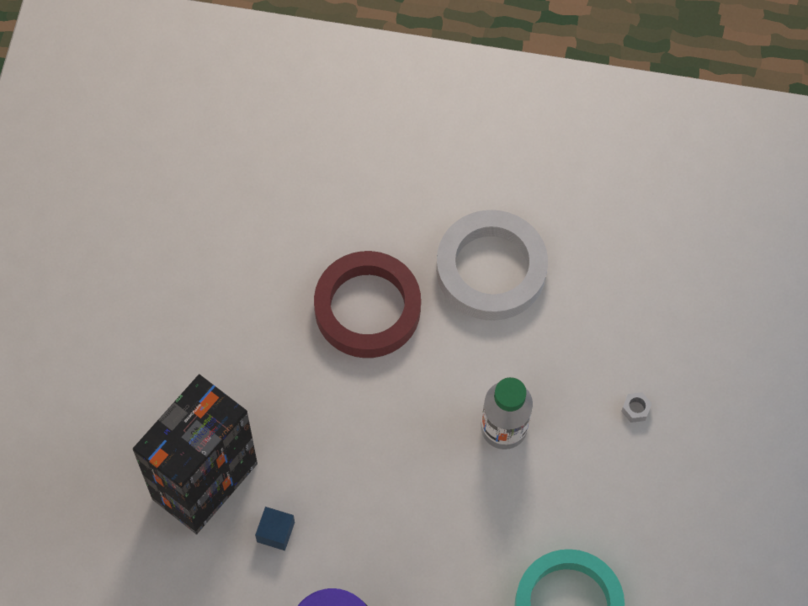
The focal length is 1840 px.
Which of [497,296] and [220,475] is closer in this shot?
[220,475]

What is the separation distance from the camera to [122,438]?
1.83 m

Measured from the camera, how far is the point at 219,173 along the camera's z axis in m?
1.94

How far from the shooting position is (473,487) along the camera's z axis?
1811 millimetres

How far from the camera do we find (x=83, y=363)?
185.8 centimetres

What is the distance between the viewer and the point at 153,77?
78.28 inches

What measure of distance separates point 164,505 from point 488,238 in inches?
17.19

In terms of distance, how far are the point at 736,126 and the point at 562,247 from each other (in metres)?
0.24

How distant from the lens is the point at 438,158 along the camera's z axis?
76.91 inches

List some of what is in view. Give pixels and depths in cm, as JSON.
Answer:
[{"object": "box", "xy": [197, 454], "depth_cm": 165.5}]

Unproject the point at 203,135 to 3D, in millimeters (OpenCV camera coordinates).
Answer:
(-214, -178, 1961)

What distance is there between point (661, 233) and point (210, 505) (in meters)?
0.55

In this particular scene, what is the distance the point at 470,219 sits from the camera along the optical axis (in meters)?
1.90

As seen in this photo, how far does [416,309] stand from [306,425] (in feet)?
0.53

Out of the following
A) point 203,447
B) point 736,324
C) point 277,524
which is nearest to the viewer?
point 203,447

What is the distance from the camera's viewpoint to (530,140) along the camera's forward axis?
1964 millimetres

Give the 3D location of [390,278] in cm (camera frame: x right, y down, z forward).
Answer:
(-1.4, -2.5, 188.8)

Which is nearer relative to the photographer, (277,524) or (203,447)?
(203,447)
